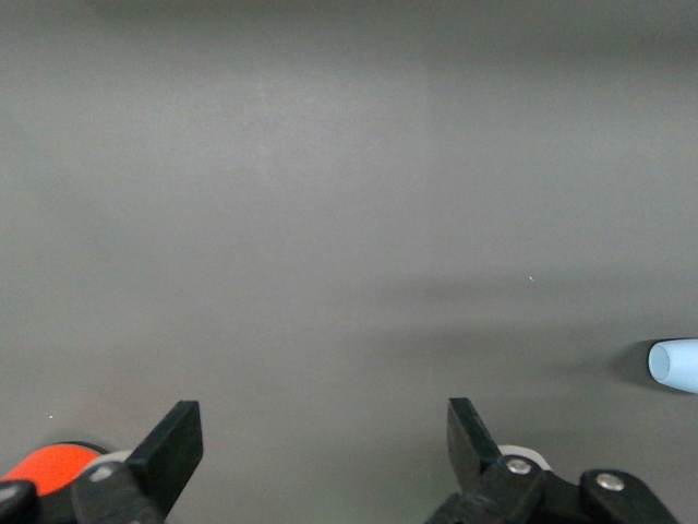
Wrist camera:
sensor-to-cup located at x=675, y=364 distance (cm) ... 53.4
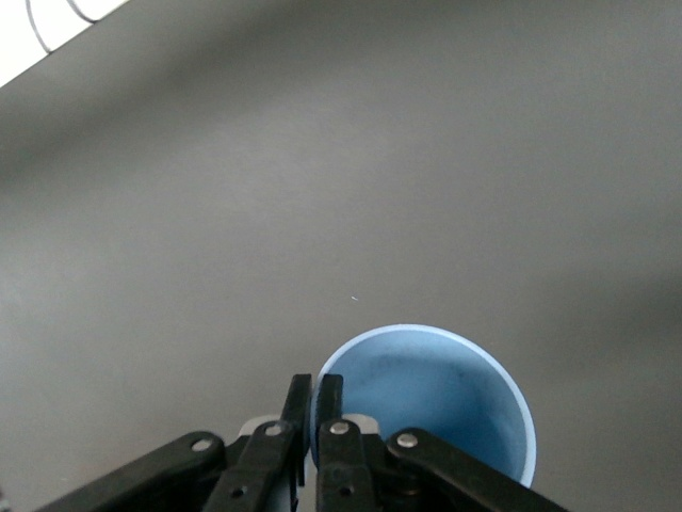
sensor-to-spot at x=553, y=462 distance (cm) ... 51.1
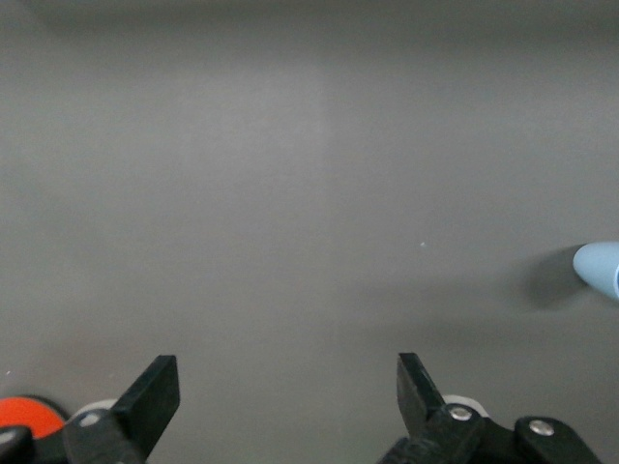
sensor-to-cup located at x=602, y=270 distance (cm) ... 47.1
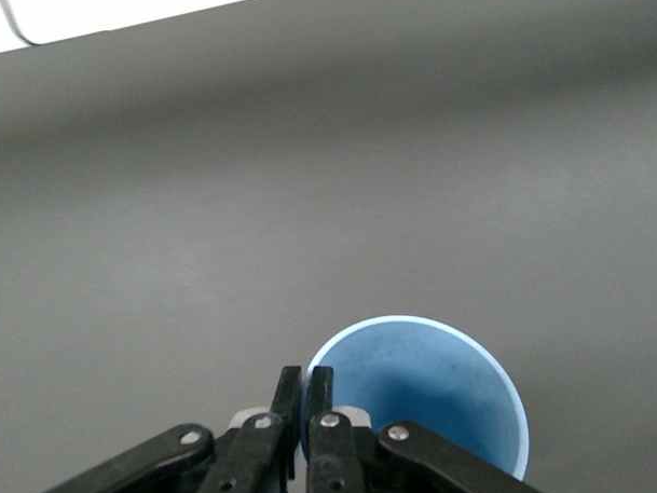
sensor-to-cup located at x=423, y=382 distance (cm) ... 18.1
